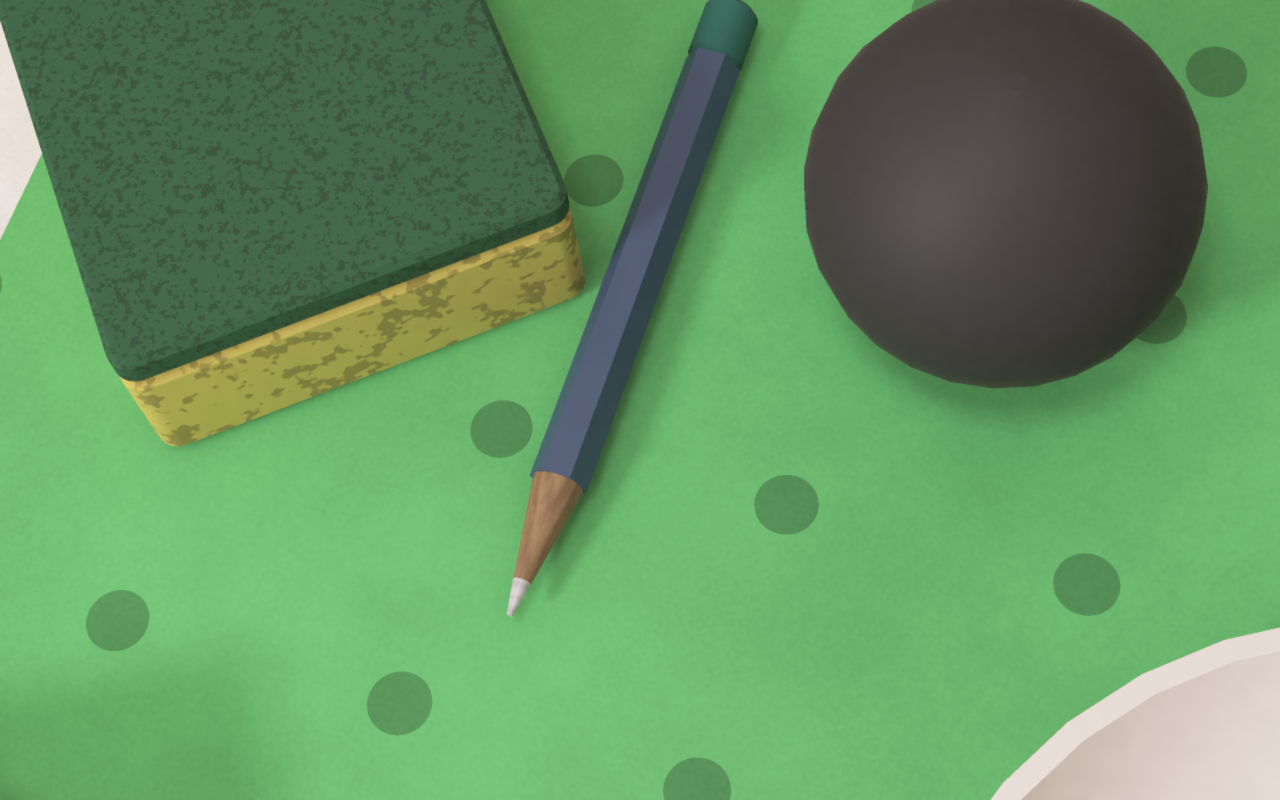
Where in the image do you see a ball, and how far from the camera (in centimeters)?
[1005, 189], 29.4 centimeters

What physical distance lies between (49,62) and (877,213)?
0.130m

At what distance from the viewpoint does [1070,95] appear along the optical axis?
296 mm

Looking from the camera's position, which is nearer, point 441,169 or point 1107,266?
point 1107,266

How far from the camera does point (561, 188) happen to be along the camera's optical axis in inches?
12.83

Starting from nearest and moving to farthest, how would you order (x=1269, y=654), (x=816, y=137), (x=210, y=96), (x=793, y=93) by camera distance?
1. (x=1269, y=654)
2. (x=816, y=137)
3. (x=210, y=96)
4. (x=793, y=93)

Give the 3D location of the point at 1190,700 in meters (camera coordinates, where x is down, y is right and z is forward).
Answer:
(0.038, 0.070, 0.288)

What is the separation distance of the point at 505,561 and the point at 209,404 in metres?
0.050

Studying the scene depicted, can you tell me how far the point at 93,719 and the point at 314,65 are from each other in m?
0.102

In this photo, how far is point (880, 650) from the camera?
0.325 m

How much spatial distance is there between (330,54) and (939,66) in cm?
9.4

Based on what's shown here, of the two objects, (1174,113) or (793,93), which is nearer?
(1174,113)

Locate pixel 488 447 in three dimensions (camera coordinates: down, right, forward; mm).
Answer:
(7, -23, 343)

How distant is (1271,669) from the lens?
288 mm

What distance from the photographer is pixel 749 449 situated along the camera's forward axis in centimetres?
33.9

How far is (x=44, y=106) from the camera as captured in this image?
338 mm

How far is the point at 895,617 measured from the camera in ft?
1.071

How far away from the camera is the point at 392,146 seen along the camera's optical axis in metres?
0.331
